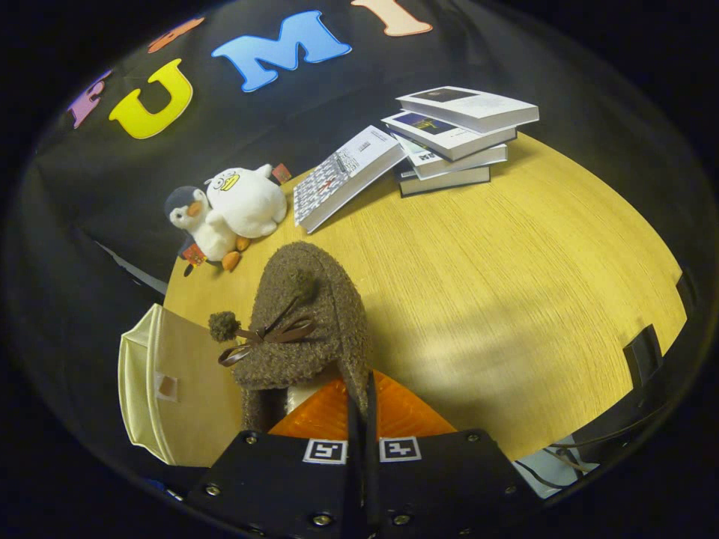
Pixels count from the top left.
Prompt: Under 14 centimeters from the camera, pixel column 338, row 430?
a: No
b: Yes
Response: b

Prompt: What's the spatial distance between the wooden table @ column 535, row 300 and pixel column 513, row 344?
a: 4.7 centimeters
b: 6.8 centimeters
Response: b

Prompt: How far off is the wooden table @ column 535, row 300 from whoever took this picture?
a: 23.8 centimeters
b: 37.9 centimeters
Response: a

